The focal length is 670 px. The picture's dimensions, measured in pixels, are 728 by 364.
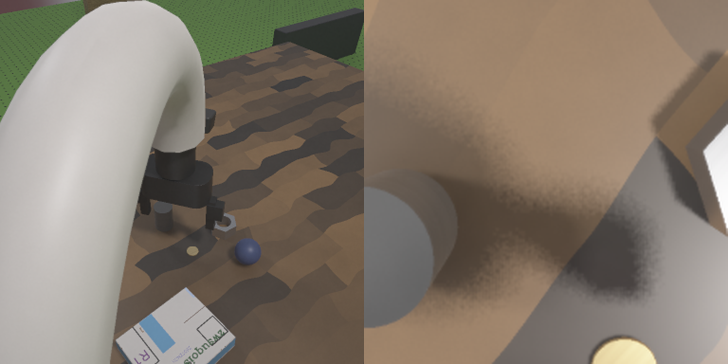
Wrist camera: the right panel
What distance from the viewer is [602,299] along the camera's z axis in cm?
18.6

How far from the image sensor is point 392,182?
0.496 feet

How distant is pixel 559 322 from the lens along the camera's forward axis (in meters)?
0.186

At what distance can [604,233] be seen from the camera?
184 millimetres
